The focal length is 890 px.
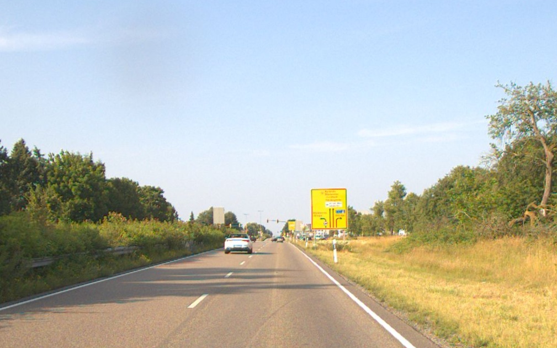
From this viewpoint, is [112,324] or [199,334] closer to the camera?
[199,334]

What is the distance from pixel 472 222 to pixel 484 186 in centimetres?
595

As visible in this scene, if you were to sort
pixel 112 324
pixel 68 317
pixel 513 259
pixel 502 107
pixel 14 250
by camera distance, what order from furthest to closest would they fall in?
pixel 502 107
pixel 513 259
pixel 14 250
pixel 68 317
pixel 112 324

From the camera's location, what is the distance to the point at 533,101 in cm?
5992

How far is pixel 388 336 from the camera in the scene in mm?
12955

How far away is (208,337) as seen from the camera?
1282 centimetres

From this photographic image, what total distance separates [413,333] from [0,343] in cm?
601

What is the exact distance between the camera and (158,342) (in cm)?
1230

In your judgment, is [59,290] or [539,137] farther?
[539,137]

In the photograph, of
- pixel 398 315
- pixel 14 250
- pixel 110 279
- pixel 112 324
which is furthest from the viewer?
pixel 110 279

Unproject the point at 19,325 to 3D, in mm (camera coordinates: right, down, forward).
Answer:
(-4172, 2327, 14368)

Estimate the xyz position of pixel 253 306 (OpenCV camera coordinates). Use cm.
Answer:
(-51, 258, 1819)

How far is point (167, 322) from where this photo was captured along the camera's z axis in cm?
1489

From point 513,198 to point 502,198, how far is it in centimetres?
78

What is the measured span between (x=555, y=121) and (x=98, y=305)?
164 ft

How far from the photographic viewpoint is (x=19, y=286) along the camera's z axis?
20.3m

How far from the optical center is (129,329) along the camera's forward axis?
13839 millimetres

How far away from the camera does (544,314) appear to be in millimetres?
16661

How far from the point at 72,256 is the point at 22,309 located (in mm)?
11076

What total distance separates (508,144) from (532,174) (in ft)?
11.9

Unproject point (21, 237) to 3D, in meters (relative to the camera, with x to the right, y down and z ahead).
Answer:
(-6.07, 1.42, 21.13)

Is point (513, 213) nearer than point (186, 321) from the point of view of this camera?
No

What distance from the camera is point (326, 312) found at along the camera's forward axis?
662 inches
